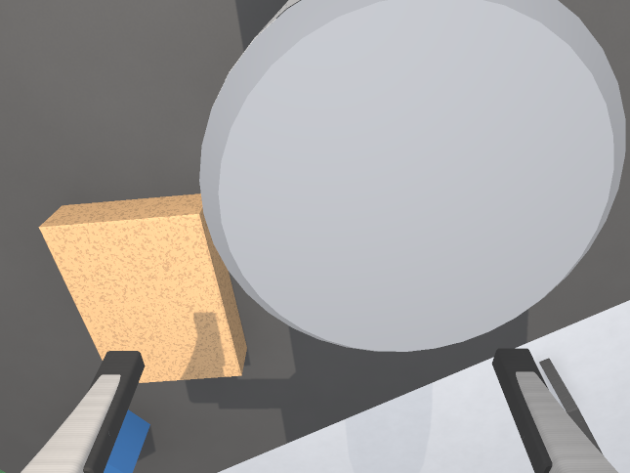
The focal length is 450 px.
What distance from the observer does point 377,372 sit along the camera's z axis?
10.00 inches

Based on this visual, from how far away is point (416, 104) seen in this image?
6.7cm

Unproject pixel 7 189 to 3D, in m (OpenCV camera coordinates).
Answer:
(-0.132, -0.020, 0.197)

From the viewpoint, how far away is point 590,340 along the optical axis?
1474 mm

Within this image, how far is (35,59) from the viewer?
0.557 ft

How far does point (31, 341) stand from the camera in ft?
0.799

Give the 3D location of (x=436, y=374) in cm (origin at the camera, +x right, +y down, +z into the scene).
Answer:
(6.9, 7.8, 25.4)

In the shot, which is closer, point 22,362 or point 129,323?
point 129,323

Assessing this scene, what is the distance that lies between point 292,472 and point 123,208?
193.5cm

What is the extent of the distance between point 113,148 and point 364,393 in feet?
0.608

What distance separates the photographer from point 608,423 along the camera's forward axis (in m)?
1.692

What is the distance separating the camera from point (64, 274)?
19.5 cm

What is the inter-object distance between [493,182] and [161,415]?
0.261m

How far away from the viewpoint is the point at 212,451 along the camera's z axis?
292mm

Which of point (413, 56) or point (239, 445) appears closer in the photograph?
point (413, 56)

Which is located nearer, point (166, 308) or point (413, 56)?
point (413, 56)

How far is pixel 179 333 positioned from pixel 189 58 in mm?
121

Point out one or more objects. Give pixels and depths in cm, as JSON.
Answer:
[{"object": "can", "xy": [411, 155], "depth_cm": 7.2}, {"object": "box", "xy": [150, 284], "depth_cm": 19.7}]
